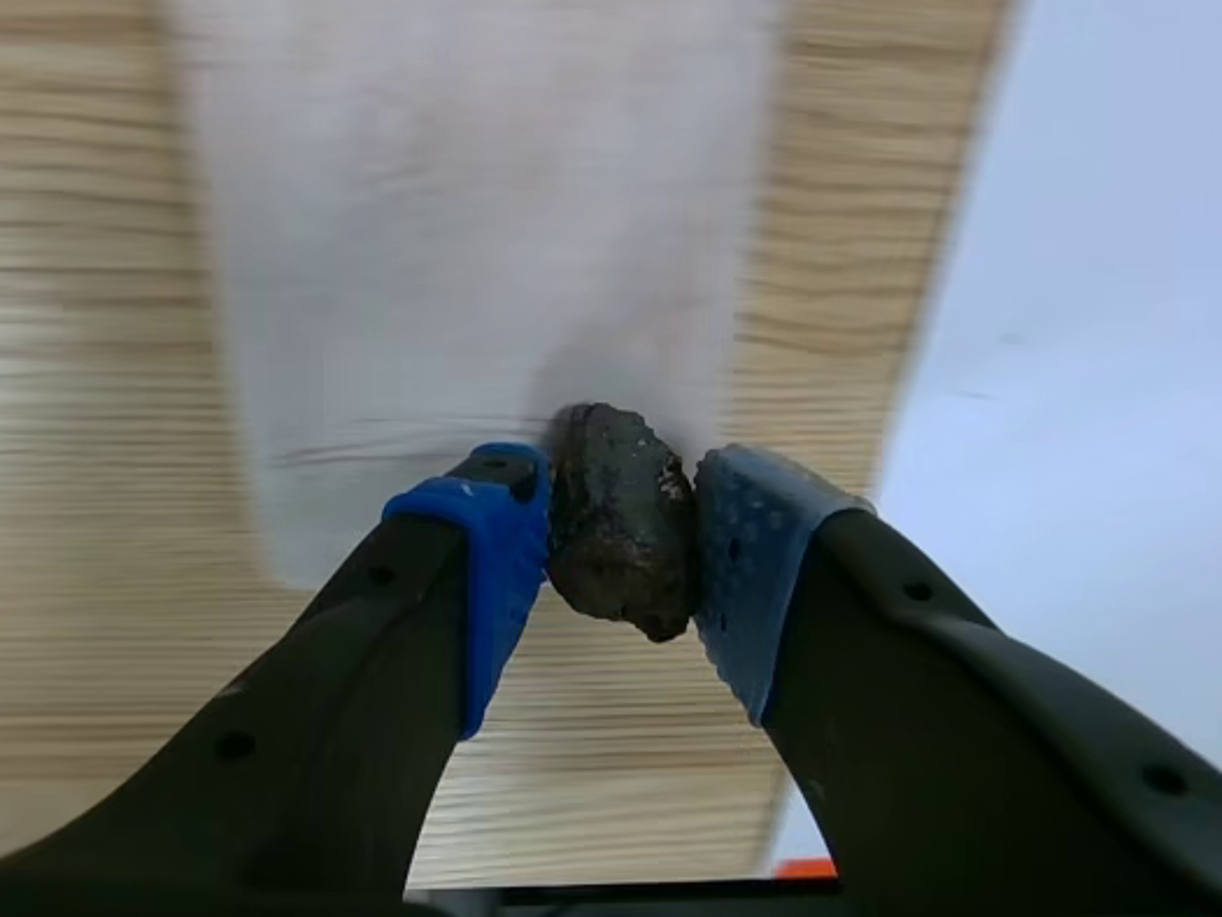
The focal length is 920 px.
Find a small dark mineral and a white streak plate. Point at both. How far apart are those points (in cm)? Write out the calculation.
Small dark mineral: at (617, 508), depth ≈ 12.9 cm
White streak plate: at (464, 201), depth ≈ 10.6 cm
Difference in the image plane ≈ 4.2 cm
Depth difference = 12.9 − 10.6 = 2.3 cm
Straight-line distance = √(difference in the image plane² + depth difference²) = √(4.2² + 2.3²) = 4.8 cm
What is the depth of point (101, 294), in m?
0.114
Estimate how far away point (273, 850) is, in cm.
6.6
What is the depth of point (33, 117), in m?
0.102
